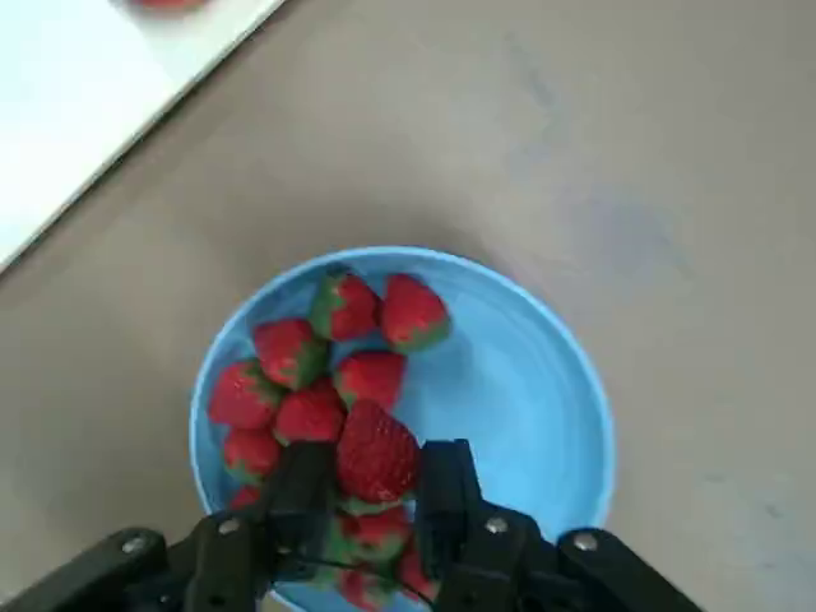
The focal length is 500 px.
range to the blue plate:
23.8 cm
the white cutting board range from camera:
23.3 cm
